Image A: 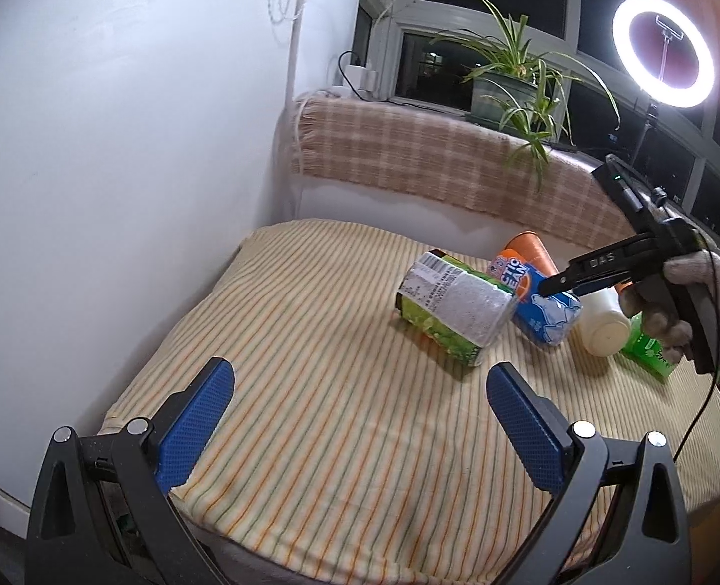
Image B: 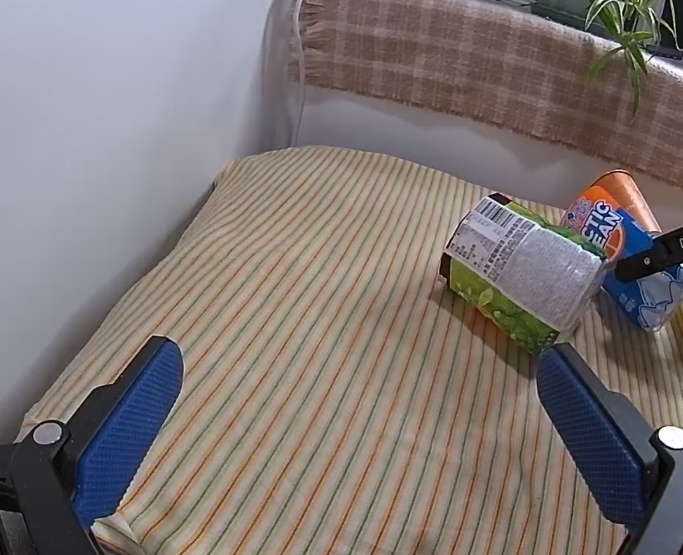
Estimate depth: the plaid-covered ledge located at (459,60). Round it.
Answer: ~41 cm
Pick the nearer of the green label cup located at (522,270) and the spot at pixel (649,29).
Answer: the green label cup located at (522,270)
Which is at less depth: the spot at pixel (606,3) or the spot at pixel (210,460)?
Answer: the spot at pixel (210,460)
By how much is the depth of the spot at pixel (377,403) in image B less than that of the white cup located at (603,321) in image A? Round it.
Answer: 4 cm
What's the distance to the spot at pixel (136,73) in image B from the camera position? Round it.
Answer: ~28 cm
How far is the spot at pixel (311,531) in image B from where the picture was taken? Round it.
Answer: ~18 cm
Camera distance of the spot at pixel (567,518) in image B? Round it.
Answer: ~19 cm
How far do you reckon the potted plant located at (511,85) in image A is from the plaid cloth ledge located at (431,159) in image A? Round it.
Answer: ~24 cm
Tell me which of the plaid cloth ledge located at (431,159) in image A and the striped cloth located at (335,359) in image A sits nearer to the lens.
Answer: the striped cloth
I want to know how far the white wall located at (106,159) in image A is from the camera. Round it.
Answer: ~17 cm
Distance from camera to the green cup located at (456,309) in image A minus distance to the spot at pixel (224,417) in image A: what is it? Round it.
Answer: ~5 cm
